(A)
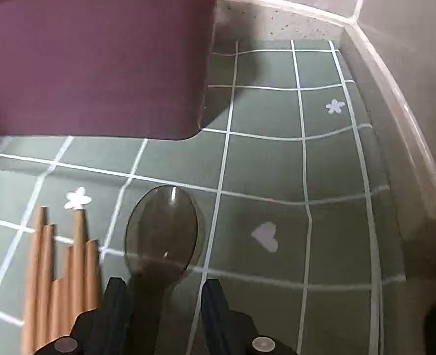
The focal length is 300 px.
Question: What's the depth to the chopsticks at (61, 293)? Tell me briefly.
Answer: The chopsticks at (61, 293) sit 11.6 centimeters from the camera.

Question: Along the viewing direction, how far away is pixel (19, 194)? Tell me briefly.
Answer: The distance between the lens and pixel (19, 194) is 14.6 centimeters.

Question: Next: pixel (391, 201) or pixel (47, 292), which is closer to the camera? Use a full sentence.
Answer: Out of pixel (391, 201) and pixel (47, 292), closest to the camera is pixel (47, 292).

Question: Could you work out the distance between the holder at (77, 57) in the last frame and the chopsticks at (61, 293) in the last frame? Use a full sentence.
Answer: A string stretched from the holder at (77, 57) in the last frame to the chopsticks at (61, 293) in the last frame would measure 11.7 centimeters.

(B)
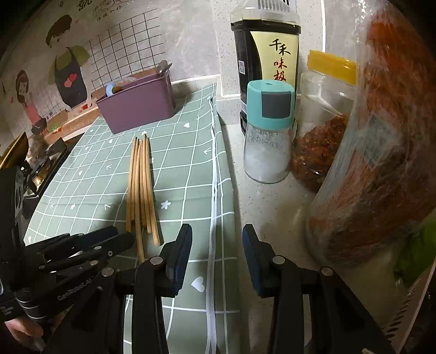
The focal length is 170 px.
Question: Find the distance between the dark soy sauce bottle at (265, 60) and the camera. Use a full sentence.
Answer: From the viewpoint of this photo, the dark soy sauce bottle at (265, 60) is 15.5 centimeters away.

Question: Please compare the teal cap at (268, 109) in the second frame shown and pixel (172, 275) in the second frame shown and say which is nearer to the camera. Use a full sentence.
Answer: Between the teal cap at (268, 109) in the second frame shown and pixel (172, 275) in the second frame shown, the one more in the foreground is pixel (172, 275) in the second frame shown.

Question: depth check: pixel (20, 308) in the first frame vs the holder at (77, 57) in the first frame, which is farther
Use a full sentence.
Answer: Comparing how far pixel (20, 308) in the first frame and the holder at (77, 57) in the first frame are from the camera, the farther is the holder at (77, 57) in the first frame.

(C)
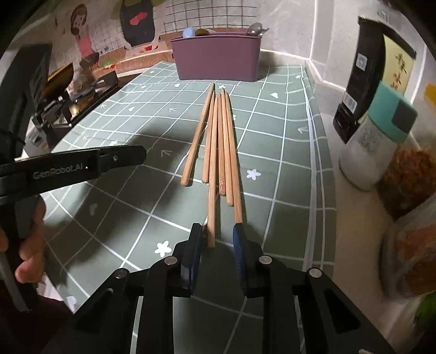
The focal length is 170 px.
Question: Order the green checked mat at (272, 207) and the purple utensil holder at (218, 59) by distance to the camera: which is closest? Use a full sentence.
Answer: Between the green checked mat at (272, 207) and the purple utensil holder at (218, 59), the lens is nearest to the green checked mat.

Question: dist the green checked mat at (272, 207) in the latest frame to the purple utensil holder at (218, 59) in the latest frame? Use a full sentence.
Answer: The actual distance between the green checked mat at (272, 207) in the latest frame and the purple utensil holder at (218, 59) in the latest frame is close to 30.8 centimeters.

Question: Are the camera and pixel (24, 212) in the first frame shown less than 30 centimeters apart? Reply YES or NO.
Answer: YES

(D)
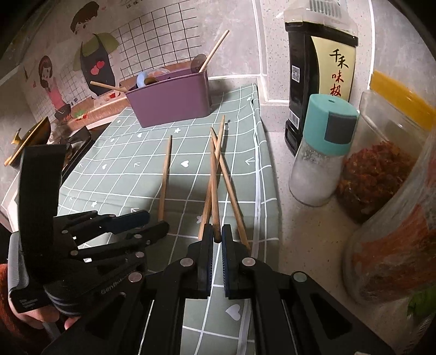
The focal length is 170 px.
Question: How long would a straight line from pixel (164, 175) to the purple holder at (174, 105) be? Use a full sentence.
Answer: The distance from pixel (164, 175) to the purple holder at (174, 105) is 18.0 centimeters.

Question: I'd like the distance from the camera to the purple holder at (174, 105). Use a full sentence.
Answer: Looking through the camera, the purple holder at (174, 105) is about 33.0 centimeters away.

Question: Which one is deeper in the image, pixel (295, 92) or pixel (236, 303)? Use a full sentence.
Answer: In this photo, of pixel (236, 303) and pixel (295, 92), the more distant one is pixel (295, 92).

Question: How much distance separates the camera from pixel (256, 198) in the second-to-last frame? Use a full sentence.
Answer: The distance from the camera to pixel (256, 198) in the second-to-last frame is 14.5 centimeters.

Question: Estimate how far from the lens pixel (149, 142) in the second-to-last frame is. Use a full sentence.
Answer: Measured from the camera, pixel (149, 142) in the second-to-last frame is 19.9 centimeters away.

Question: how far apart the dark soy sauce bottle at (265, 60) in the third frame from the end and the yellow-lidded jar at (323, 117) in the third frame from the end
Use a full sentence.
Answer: The dark soy sauce bottle at (265, 60) in the third frame from the end and the yellow-lidded jar at (323, 117) in the third frame from the end sit about 9.7 centimeters from each other.

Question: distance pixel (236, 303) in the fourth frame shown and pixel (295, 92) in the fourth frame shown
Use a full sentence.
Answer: The real-world distance between pixel (236, 303) in the fourth frame shown and pixel (295, 92) in the fourth frame shown is approximately 24.2 centimeters.

